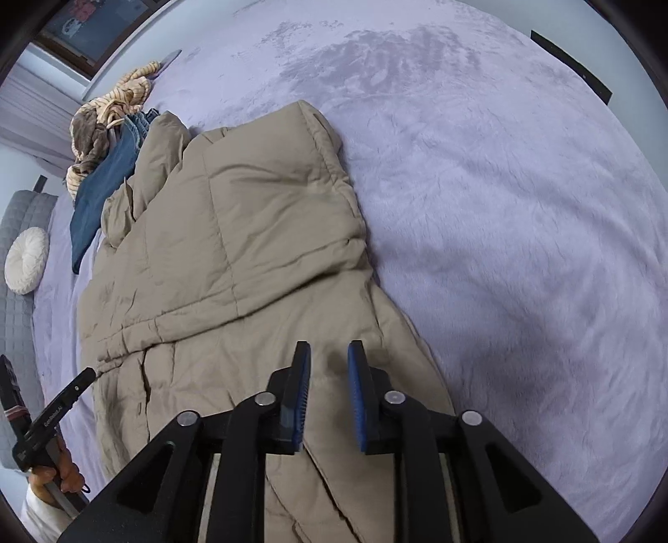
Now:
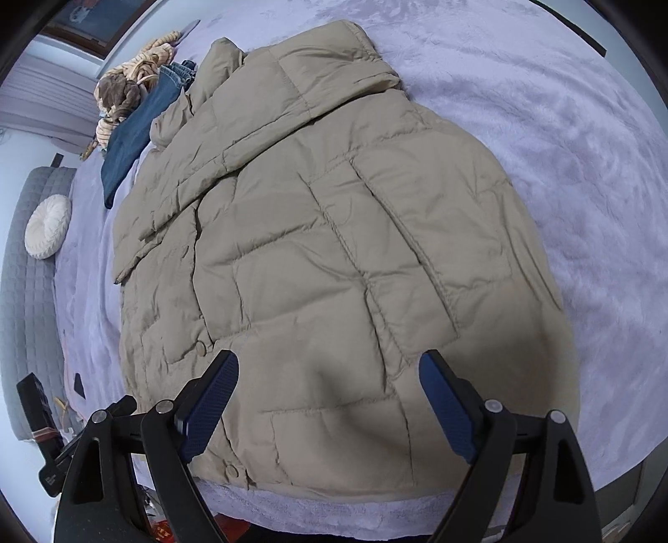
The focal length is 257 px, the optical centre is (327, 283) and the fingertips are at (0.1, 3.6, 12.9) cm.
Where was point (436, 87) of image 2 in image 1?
[416, 254]
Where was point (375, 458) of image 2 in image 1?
out of view
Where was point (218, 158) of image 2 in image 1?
[152, 323]
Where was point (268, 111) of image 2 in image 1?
[193, 281]
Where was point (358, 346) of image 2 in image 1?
out of view
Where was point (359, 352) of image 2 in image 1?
out of view
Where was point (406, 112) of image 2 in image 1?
[359, 334]
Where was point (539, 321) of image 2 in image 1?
out of view
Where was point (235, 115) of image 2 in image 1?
[163, 266]
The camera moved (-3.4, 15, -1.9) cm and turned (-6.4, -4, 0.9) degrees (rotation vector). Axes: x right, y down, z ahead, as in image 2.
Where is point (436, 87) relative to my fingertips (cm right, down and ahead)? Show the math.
In image 1: (416, 254)
Lens distortion: too large to triangulate
Depth: about 17.3 cm
Right of the camera: about 10.2 cm
Down from the camera: about -18.6 cm
Offset = (right, down, depth) - fingertips = (10.2, -18.6, 17.3) - (0.1, 3.6, 12.9) = (10.1, -22.2, 4.4) cm
Between the fingers? no
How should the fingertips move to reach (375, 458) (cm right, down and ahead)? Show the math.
In image 1: out of view, so can't triangulate
Depth: about 13.9 cm
Right of the camera: about 3.1 cm
Down from the camera: about 11.6 cm
Offset = (right, down, depth) - fingertips = (3.1, 11.6, 13.9) - (0.1, 3.6, 12.9) = (3.0, 8.0, 1.0) cm
Between the fingers? no
